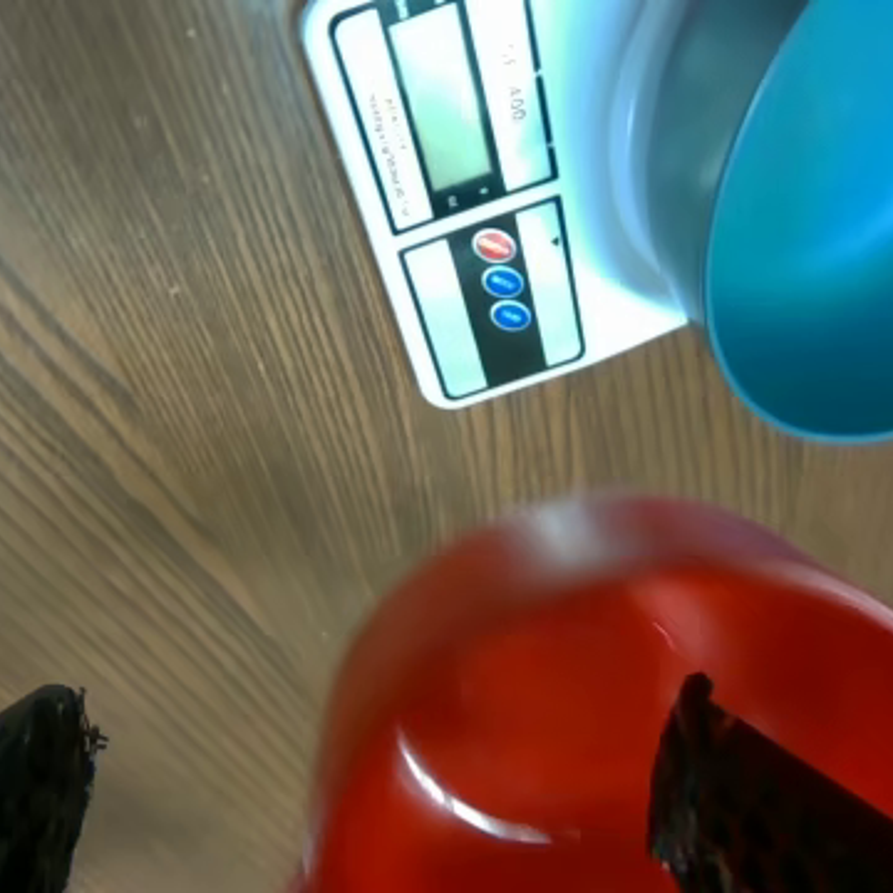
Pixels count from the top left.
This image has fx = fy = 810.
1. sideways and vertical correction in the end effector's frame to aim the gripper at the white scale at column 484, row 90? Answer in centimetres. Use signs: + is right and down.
[3.0, -6.3]
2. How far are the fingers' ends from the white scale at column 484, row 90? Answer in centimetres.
20.2
